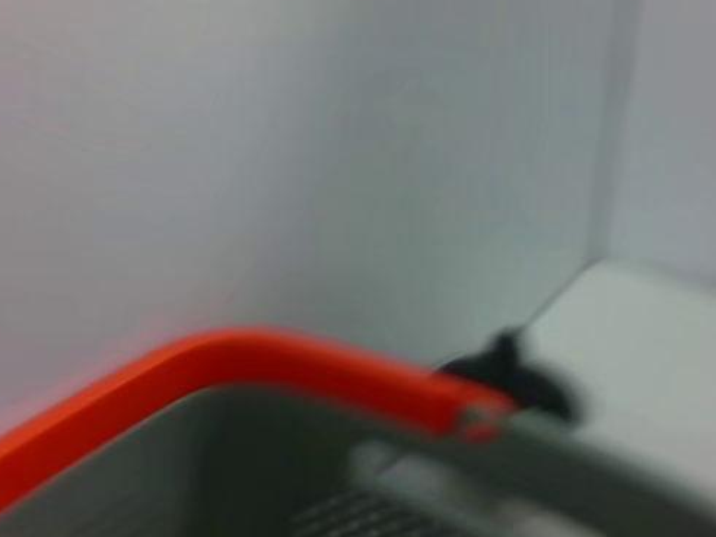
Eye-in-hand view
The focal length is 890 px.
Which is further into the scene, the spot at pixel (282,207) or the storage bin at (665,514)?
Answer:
spot at pixel (282,207)
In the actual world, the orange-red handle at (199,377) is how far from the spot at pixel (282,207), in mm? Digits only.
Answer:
97
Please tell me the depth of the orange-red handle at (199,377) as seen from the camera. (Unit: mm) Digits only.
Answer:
383
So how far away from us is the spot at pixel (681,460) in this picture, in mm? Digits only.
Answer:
616
